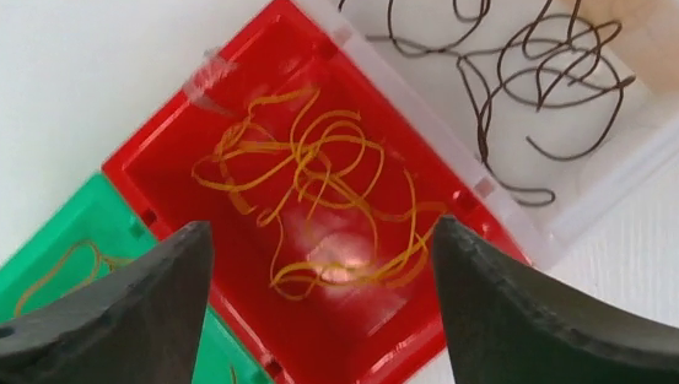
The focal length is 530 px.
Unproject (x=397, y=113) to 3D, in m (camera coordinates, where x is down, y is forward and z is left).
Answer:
(-0.034, 0.231, -0.025)

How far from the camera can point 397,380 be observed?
10.70 inches

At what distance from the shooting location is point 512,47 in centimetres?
29.0

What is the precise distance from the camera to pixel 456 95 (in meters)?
0.30

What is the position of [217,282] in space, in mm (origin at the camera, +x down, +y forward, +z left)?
(42, 246, 56)

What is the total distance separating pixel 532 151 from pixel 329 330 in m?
0.15

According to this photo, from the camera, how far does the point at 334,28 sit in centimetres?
23.1

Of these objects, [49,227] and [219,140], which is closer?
[49,227]

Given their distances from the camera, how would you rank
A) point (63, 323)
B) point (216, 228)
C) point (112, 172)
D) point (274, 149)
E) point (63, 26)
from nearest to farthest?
point (63, 323)
point (112, 172)
point (216, 228)
point (274, 149)
point (63, 26)

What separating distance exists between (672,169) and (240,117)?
0.777 ft

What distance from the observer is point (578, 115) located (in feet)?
0.94

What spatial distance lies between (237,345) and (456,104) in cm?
17.1

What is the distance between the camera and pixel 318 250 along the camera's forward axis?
0.31m

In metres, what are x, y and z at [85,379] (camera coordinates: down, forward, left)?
(0.025, 0.071, 0.034)

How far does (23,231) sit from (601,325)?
1.188 ft

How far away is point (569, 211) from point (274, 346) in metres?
0.15

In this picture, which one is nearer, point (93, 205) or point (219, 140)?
point (93, 205)

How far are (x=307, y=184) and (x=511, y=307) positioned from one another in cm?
22.2

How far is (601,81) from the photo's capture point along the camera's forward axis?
0.932 feet

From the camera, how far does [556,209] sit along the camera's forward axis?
26.1 centimetres

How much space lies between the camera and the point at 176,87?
0.32 m

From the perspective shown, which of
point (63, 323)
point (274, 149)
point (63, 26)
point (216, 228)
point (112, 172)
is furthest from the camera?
point (63, 26)

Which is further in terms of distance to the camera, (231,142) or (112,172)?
(231,142)
